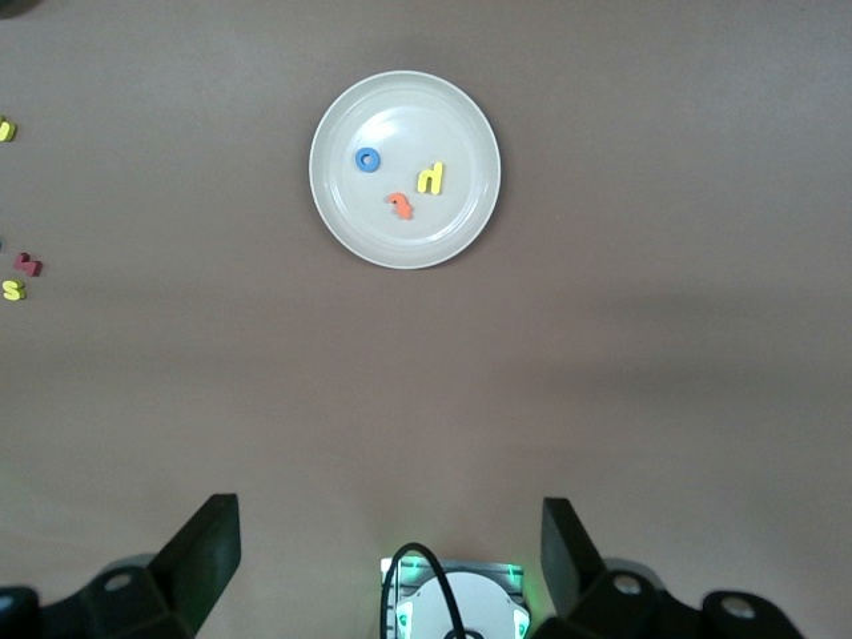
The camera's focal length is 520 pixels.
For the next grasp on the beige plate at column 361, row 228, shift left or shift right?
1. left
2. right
1
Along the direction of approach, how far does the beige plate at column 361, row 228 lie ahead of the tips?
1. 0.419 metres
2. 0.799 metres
1
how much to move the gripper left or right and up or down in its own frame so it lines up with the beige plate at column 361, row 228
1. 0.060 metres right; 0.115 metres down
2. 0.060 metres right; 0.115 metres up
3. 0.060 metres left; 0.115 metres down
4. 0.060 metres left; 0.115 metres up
4
